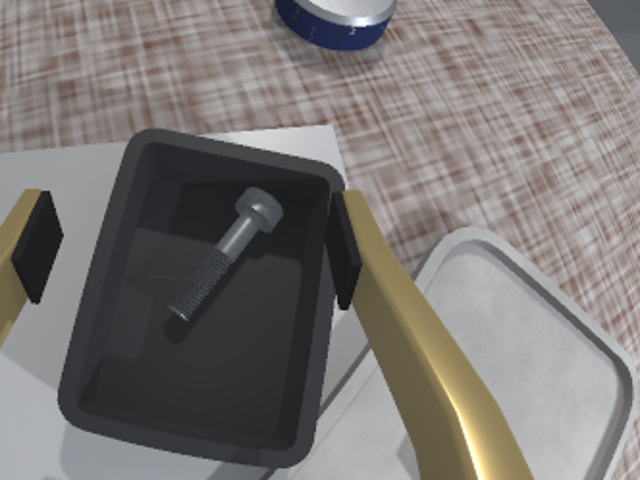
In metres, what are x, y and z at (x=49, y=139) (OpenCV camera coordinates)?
(-0.155, -0.054, 0.225)

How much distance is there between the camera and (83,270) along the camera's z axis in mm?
210

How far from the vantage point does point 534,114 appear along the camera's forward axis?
0.331m

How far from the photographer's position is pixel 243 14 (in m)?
0.286

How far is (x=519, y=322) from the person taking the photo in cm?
26.6

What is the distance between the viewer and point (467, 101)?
315 millimetres

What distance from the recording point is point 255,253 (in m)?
0.235

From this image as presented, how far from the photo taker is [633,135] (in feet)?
1.203

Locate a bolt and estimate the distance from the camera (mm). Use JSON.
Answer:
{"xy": [251, 218], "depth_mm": 221}

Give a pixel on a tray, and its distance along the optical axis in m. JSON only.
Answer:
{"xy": [236, 330], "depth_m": 0.221}

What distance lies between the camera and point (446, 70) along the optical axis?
0.319m

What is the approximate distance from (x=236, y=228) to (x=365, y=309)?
0.437ft

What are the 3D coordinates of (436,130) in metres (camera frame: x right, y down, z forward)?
(0.081, -0.071, 0.298)
